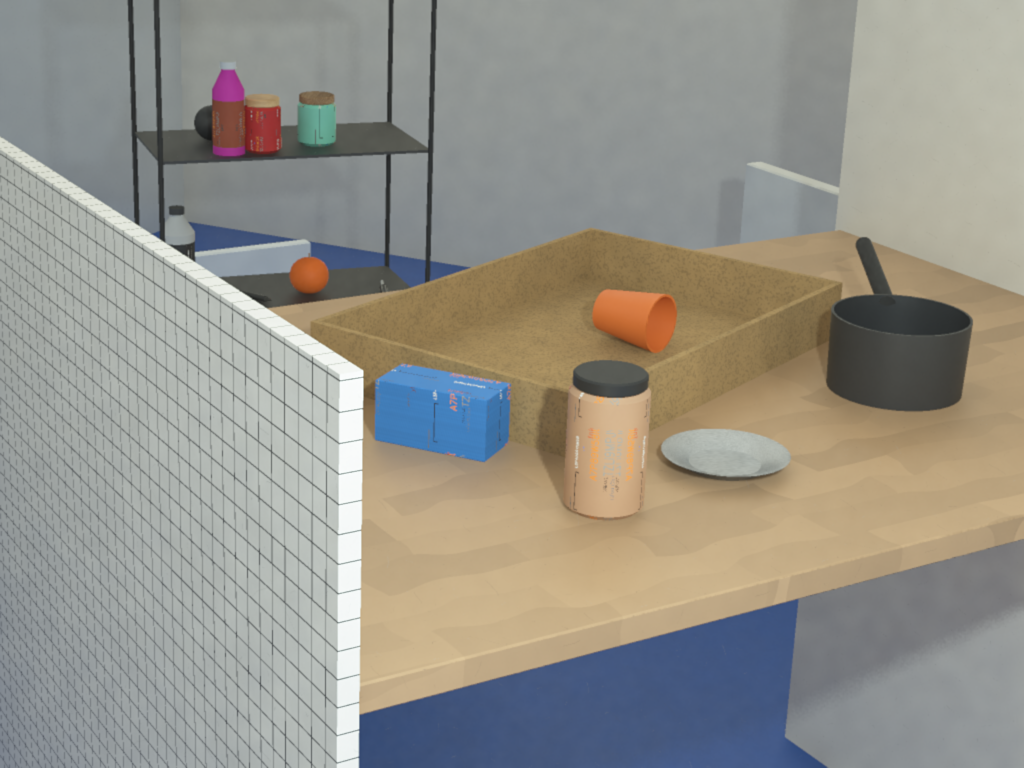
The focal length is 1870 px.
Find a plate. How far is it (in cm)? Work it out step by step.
Location: (725, 453)
Edges: (664, 455), (789, 455)
Size in pixels = 789 - 664 = 125 px
Physical size ≈ 13.8 cm
Depth = focal length * physical size / size in pixels = 1870 * 13.8 / 125 = 206.4 cm
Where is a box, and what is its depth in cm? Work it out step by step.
Location: (442, 412)
Edges: (375, 400), (508, 424)
Size in pixels = sqrt((508 - 375)^2 + (424 - 400)^2) = 135 px
Physical size ≈ 14.8 cm
Depth = focal length * physical size / size in pixels = 1870 * 14.8 / 135 = 205.0 cm
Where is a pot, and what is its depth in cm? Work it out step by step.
Location: (896, 358)
Edges: (831, 316), (970, 338)
Size in pixels = sqrt((970 - 831)^2 + (338 - 316)^2) = 141 px
Physical size ≈ 16.6 cm
Depth = focal length * physical size / size in pixels = 1870 * 16.6 / 141 = 220.2 cm
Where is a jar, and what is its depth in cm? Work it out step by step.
Location: (607, 440)
Edges: (603, 519), (611, 360)
Size in pixels = sqrt((611 - 603)^2 + (519 - 360)^2) = 159 px
Physical size ≈ 16.1 cm
Depth = focal length * physical size / size in pixels = 1870 * 16.1 / 159 = 189.4 cm
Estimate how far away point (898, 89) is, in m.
2.866
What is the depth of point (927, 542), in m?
1.877
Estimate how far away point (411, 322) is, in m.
2.374
